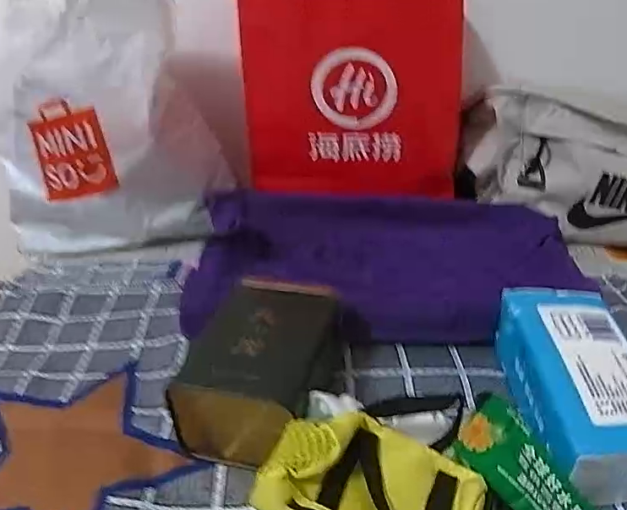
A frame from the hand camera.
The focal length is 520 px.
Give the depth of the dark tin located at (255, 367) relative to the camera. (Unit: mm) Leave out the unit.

288

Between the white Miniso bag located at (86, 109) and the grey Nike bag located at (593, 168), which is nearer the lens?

white Miniso bag

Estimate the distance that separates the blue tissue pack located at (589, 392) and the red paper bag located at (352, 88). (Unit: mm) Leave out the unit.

375

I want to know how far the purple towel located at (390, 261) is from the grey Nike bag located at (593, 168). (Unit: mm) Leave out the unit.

272

